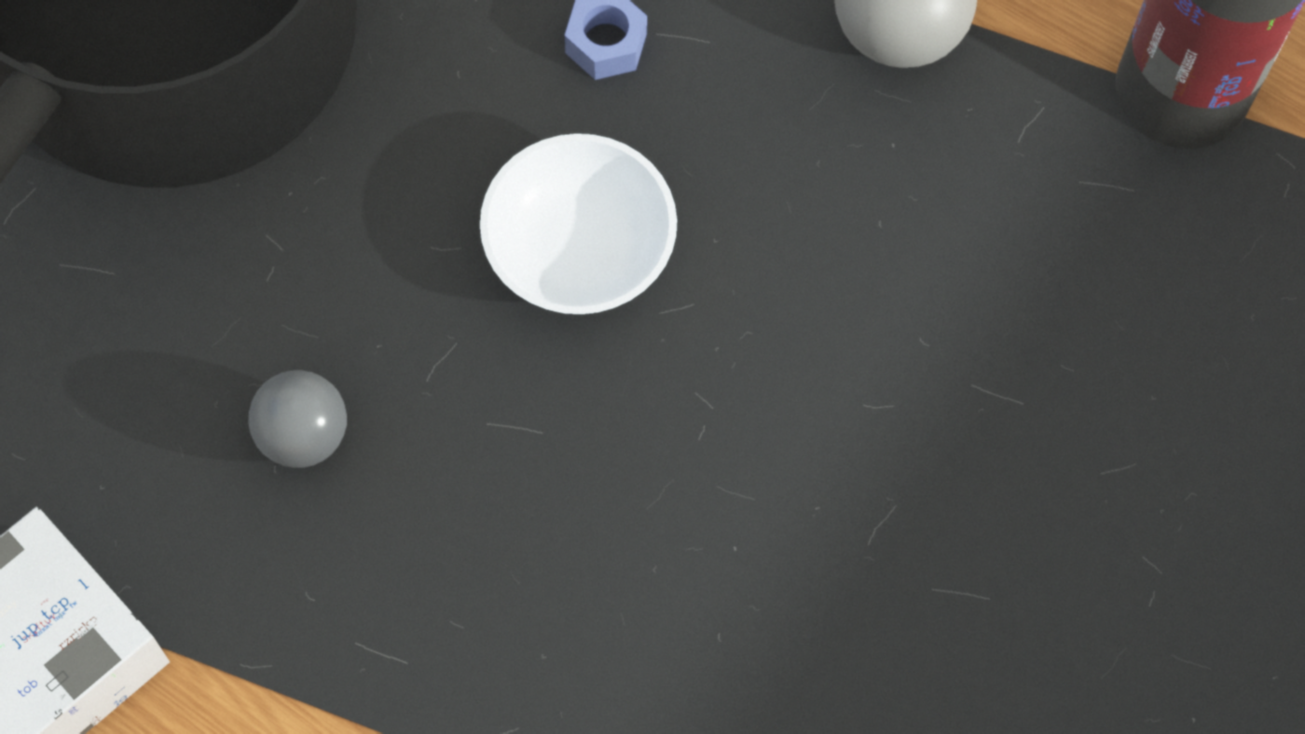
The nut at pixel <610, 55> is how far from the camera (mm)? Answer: Depth: 1119 mm.
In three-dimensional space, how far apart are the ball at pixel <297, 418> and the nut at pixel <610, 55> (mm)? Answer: That's roughly 216 mm.
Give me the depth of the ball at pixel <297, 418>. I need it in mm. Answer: It's roughly 1035 mm from the lens.
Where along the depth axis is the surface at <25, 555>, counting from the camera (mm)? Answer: It's 1011 mm away.
